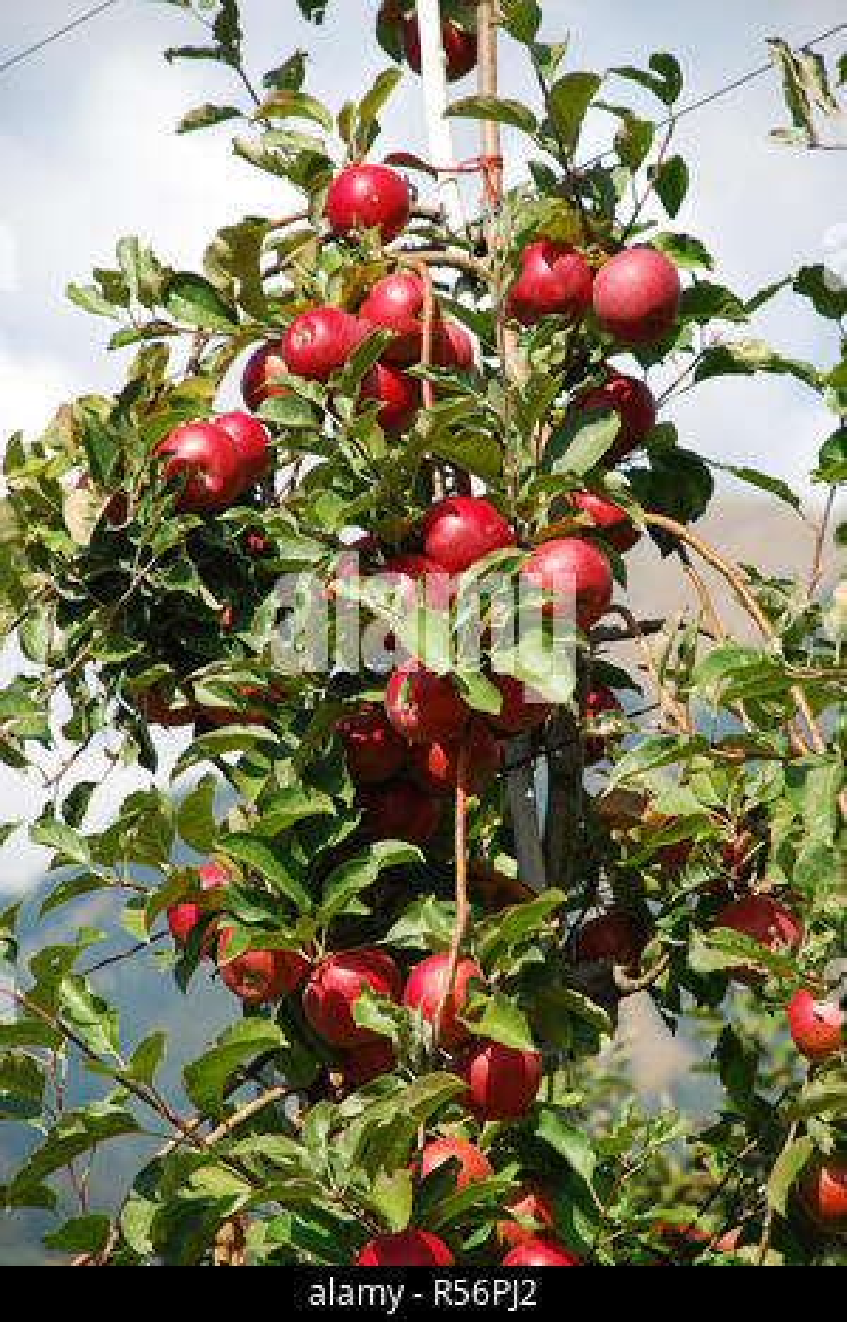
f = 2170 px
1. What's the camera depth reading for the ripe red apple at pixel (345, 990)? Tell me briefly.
Estimated at 151 cm.
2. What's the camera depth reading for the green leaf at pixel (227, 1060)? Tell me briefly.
Estimated at 149 cm.
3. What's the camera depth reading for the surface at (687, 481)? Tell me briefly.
Estimated at 179 cm.
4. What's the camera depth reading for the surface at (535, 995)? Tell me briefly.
Estimated at 154 cm.
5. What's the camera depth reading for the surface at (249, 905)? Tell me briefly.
Estimated at 153 cm.
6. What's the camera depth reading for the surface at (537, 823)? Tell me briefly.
Estimated at 171 cm.
